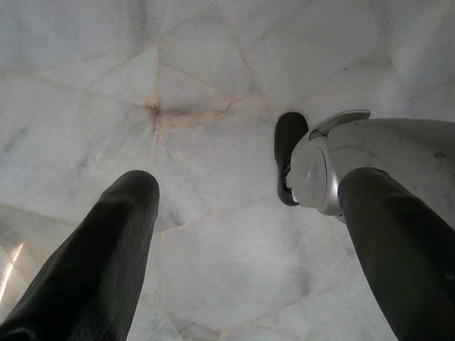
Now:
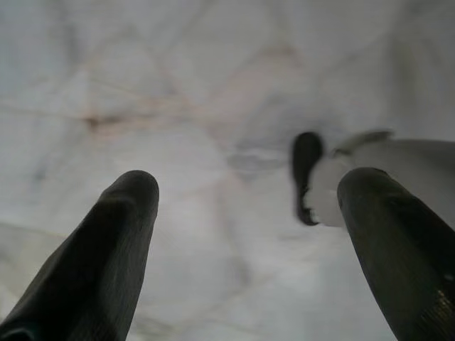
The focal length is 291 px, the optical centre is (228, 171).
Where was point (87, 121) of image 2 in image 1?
[149, 108]
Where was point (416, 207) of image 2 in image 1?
on the gripper
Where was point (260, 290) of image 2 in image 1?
[318, 301]
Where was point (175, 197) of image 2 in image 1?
[242, 202]
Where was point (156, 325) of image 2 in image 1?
[203, 330]
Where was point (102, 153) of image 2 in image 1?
[164, 146]
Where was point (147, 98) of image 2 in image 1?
[224, 92]
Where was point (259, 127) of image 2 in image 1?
hidden
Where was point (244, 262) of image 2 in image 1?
[305, 272]
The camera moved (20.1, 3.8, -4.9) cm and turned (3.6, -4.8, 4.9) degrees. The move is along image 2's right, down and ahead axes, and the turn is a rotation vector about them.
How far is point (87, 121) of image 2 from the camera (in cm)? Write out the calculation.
Same point in image 1: (149, 108)
Lens distortion: small
With the camera's turn undone = (149, 108) rotated by (-3.6, 4.8, -4.9) degrees = (171, 134)
Shift in x = 171 − 87 = 84 px
Pixels from centre = 171 − 228 = -57 px
Depth = (focal length × move right − pixels from centre × move ahead) ÷ shift = (291 × 20.1 − (-57) × (-4.9)) ÷ 84 = (5849.1 − 279.3) ÷ 84 = 5569.8 ÷ 84 = 66.3 cm
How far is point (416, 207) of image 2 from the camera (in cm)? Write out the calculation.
Same point in image 1: it moves with the camera, so can't triangulate
Depth ≈ 7.2 cm
